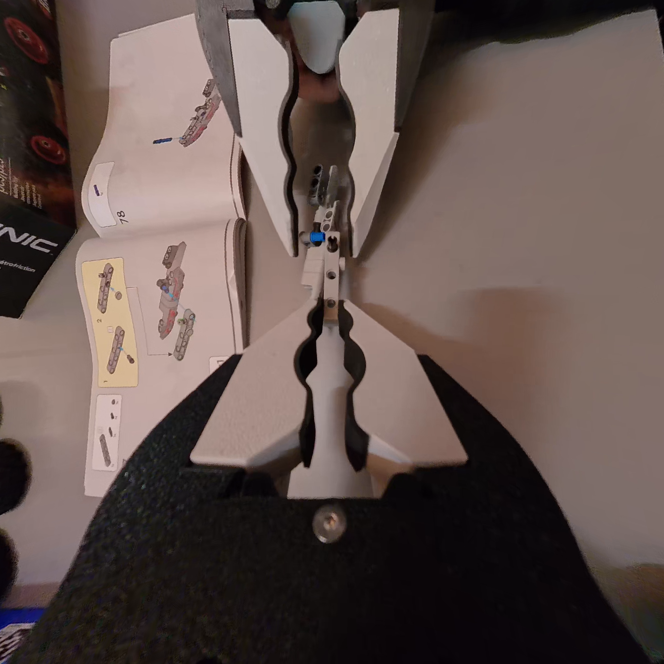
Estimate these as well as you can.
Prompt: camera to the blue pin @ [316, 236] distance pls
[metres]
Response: 0.159

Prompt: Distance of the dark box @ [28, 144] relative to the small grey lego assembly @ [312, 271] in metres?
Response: 0.252

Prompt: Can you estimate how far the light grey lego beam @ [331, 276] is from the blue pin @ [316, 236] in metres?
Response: 0.025

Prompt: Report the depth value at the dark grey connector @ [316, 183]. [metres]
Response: 0.169

